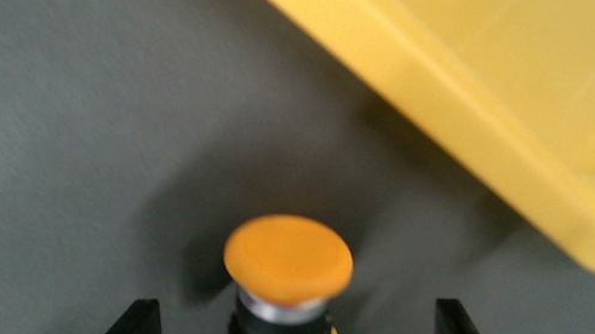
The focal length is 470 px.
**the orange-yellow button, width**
Close to 3.7 centimeters.

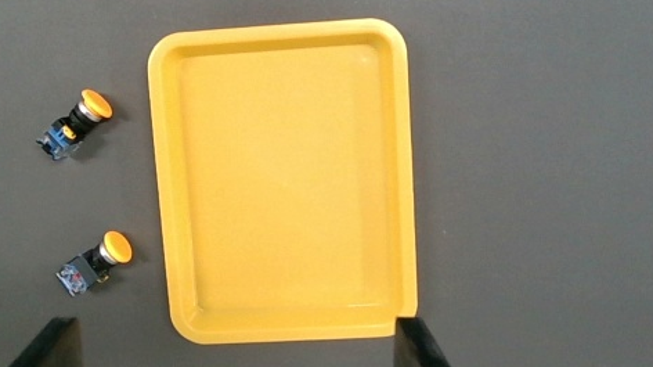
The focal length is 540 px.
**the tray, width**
Close to 26.4 centimeters.

